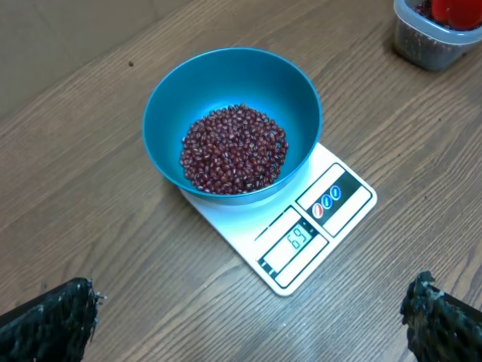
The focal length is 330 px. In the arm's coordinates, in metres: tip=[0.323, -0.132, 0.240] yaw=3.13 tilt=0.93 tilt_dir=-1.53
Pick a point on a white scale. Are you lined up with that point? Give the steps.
White scale: pixel (354, 196)
Going straight down, the gripper lands at: (269, 332)
Error right in the image ≈ 0.093 m
Error up in the image ≈ 0.133 m
Image right, in the arm's axes = (cos(yaw), sin(yaw)) = (cos(3.13), sin(3.13)) = (-1.000, 0.012)
Image up, in the arm's axes = (-sin(yaw), cos(yaw)) = (-0.012, -1.000)
Move = error right · image right + error up · image up = 0.093 · (-1.000, 0.012) + 0.133 · (-0.012, -1.000) = (-0.095, -0.132) m
Goal = tip + move = (0.323, -0.132) + (-0.095, -0.132) = (0.228, -0.264) m
Length of the move = √((-0.095)² + (-0.132)²) = 0.163 m
Lined up (within 0.02 m)? 0.163 ≥ 0.02, so no
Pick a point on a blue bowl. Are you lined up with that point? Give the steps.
Blue bowl: pixel (164, 111)
Going straight down, the gripper lands at: (269, 332)
Error right in the image ≈ -0.104 m
Error up in the image ≈ 0.202 m
Image right, in the arm's axes = (cos(yaw), sin(yaw)) = (cos(3.13), sin(3.13)) = (-1.000, 0.012)
Image up, in the arm's axes = (-sin(yaw), cos(yaw)) = (-0.012, -1.000)
Move = error right · image right + error up · image up = -0.104 · (-1.000, 0.012) + 0.202 · (-0.012, -1.000) = (0.102, -0.203) m
Goal = tip + move = (0.323, -0.132) + (0.102, -0.203) = (0.425, -0.335) m
Length of the move = √(0.102² + (-0.203)²) = 0.227 m
Lined up (within 0.02 m)? 0.227 ≥ 0.02, so no
